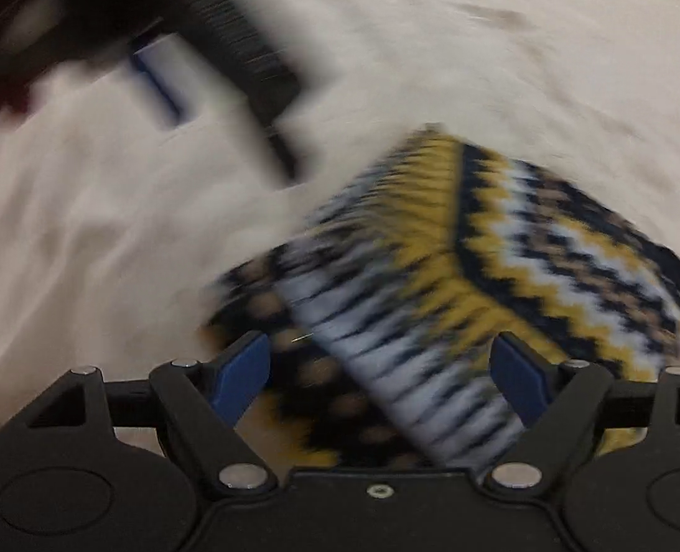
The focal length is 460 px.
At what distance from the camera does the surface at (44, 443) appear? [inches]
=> Depth: 2.4 in.
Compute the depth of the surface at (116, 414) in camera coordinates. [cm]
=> 8.7 cm.
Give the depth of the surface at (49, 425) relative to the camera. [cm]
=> It's roughly 7.6 cm from the lens.
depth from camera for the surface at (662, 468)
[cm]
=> The surface at (662, 468) sits about 5.1 cm away.
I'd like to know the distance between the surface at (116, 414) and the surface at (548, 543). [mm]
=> Around 83 mm, point to point.
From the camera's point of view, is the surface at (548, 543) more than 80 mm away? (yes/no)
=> no
